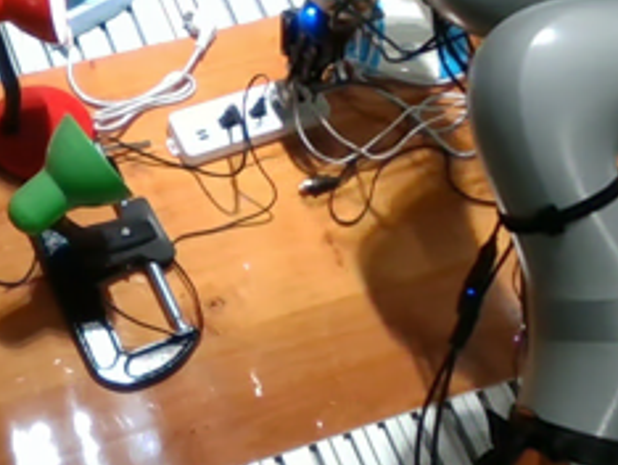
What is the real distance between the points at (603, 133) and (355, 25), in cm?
52.9
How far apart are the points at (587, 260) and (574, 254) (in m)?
0.011
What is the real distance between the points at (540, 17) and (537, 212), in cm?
15.5
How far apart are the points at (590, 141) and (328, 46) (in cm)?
56.5
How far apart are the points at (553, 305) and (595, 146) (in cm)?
13.4
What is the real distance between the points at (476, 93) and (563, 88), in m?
0.071
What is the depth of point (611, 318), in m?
0.951
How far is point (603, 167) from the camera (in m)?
0.941
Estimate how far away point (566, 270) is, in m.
0.964
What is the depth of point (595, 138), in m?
0.935
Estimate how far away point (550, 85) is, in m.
0.927
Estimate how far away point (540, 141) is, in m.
0.935
